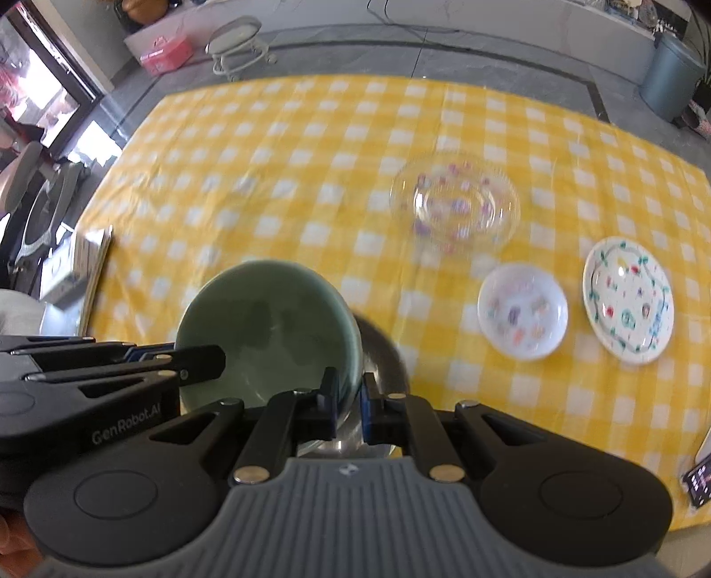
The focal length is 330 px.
distance the spot at pixel x=496, y=142 and the spot at pixel x=436, y=459
Answer in inches. Tell me briefly.
17.0 inches or so.
Which is further into the scene, the spot at pixel x=553, y=229 or the spot at pixel x=436, y=459? Tell me briefly.
The spot at pixel x=553, y=229, I'd say.
What depth does the camera see the spot at pixel x=496, y=142 at, in inches? Tell me briefly.
14.8 inches from the camera.
